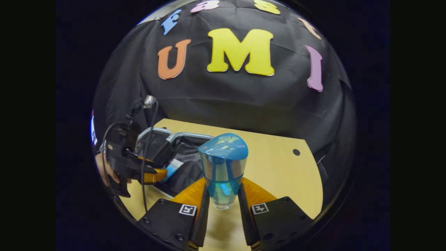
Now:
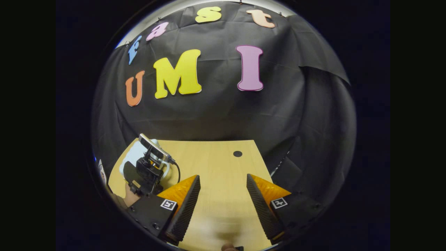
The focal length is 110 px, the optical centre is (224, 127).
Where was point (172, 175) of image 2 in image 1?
hidden
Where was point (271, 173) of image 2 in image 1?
hidden
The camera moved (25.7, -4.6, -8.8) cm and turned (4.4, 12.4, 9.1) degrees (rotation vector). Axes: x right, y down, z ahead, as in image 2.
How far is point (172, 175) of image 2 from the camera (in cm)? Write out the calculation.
Match in image 1: hidden, so can't triangulate
Estimated depth ~ 47.4 cm
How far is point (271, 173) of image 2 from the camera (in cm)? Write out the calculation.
Match in image 1: hidden, so can't triangulate
Estimated depth ~ 97.6 cm
